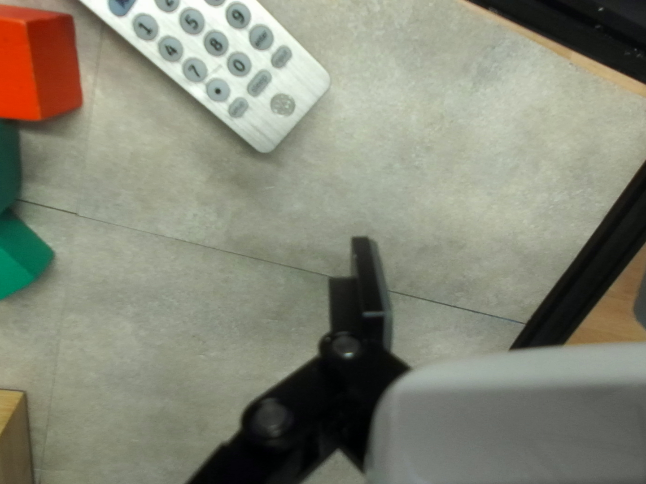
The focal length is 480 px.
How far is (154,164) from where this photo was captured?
0.25 m

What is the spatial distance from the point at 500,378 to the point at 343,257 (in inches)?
8.42

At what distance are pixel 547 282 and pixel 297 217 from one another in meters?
0.17

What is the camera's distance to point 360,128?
249 millimetres

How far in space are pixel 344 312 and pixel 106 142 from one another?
6.81 inches

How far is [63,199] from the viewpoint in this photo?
255mm

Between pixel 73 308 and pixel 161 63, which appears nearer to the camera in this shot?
pixel 161 63

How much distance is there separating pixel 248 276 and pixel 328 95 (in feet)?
0.38

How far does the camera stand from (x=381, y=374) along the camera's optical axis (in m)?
0.10

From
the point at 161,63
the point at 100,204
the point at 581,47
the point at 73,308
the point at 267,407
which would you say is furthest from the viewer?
the point at 73,308

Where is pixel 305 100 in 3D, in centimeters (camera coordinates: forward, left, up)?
(21.2, 0.8, 6.2)

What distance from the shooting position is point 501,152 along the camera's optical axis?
0.862ft

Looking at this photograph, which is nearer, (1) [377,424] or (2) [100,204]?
(1) [377,424]

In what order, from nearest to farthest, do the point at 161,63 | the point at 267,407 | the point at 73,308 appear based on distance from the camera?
the point at 267,407 → the point at 161,63 → the point at 73,308

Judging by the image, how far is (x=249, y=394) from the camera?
34.4cm

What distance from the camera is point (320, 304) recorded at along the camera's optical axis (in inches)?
12.10

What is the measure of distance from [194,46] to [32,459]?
0.32 meters

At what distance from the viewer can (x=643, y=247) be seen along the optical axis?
1.002 feet

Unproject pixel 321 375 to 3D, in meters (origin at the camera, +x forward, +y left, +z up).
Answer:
(0.106, 0.000, -0.029)

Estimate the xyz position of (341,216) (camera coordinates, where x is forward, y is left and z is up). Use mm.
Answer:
(275, -11, 14)

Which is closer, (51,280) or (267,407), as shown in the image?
(267,407)

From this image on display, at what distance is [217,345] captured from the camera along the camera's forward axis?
0.32 meters

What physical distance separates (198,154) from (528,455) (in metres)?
0.22
